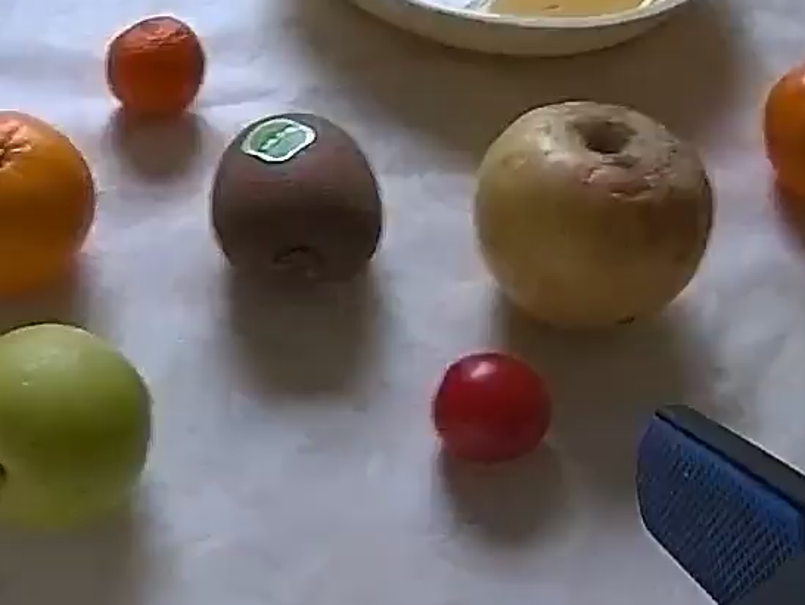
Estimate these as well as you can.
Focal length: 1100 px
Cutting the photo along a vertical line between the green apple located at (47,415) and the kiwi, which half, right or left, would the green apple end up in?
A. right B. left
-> B
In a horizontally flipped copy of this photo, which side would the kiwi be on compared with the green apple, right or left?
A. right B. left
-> B
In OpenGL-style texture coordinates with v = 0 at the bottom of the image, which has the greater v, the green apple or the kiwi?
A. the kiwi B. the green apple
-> A
